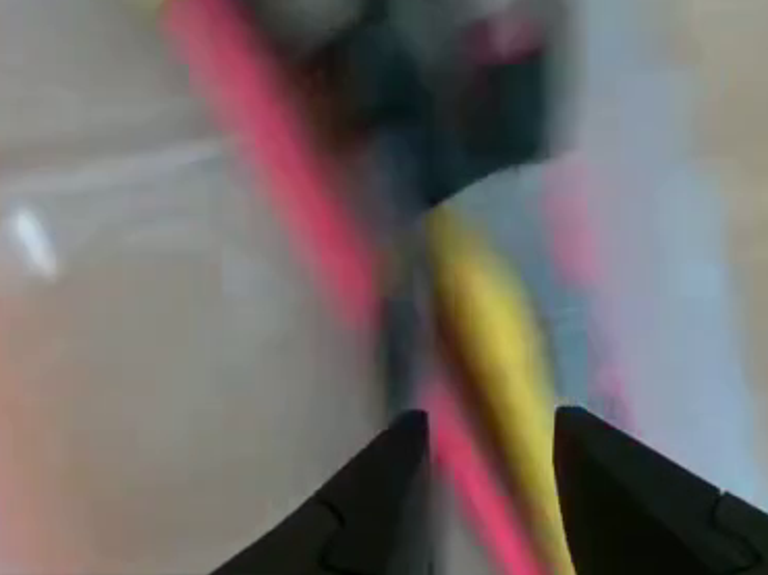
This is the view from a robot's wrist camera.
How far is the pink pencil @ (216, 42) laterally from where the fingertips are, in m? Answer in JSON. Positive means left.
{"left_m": 0.050}
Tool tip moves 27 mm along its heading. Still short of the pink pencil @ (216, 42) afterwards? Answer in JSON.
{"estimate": true}
